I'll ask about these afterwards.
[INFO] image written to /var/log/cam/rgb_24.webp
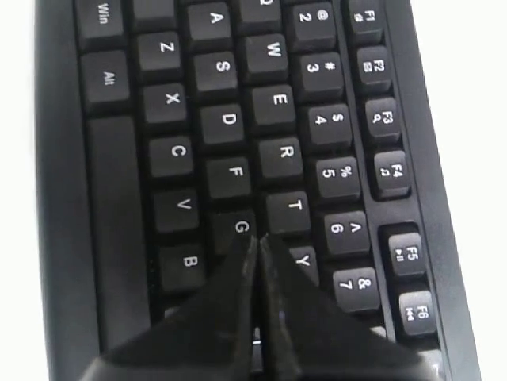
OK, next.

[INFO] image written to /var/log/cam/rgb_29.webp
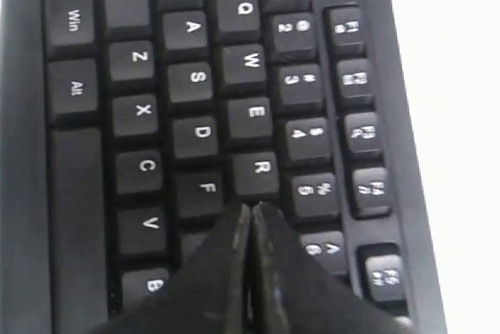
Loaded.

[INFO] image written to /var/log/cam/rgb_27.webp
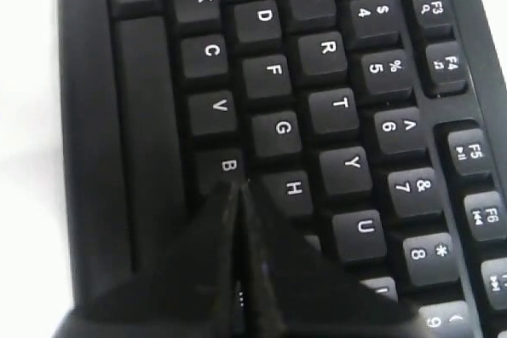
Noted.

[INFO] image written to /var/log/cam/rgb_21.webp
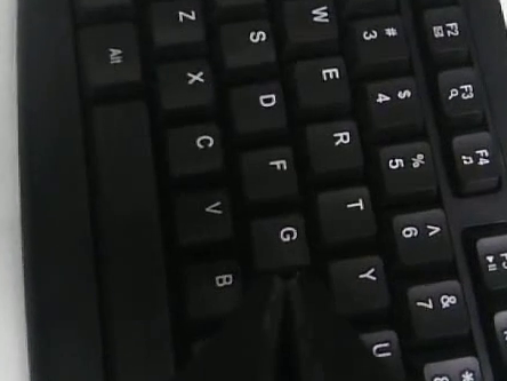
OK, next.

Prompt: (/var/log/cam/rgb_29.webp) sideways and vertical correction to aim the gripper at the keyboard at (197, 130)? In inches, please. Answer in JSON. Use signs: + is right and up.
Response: {"right_in": -1, "up_in": 1}

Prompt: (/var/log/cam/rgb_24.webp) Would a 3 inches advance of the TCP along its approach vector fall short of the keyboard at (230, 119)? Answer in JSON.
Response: {"value": false}

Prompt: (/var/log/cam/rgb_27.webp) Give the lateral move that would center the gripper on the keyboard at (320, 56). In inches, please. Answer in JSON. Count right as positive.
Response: {"right_in": 1}

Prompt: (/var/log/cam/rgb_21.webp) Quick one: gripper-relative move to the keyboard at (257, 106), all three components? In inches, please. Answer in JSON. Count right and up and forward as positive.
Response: {"right_in": 0, "up_in": 2, "forward_in": 2}

